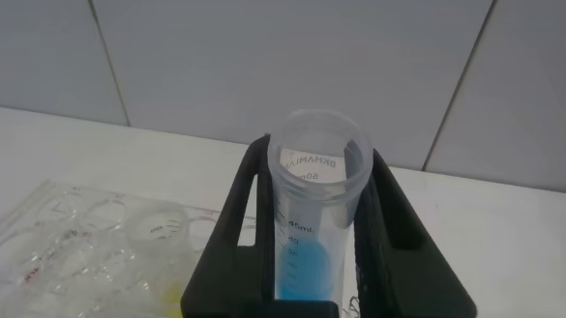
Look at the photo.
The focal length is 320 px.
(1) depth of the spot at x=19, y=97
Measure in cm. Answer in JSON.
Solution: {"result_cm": 44.6}
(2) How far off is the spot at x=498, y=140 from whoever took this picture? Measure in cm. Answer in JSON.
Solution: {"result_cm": 34.5}
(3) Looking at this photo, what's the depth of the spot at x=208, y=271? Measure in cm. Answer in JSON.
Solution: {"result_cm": 7.2}
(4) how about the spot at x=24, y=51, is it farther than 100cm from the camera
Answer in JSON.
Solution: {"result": false}
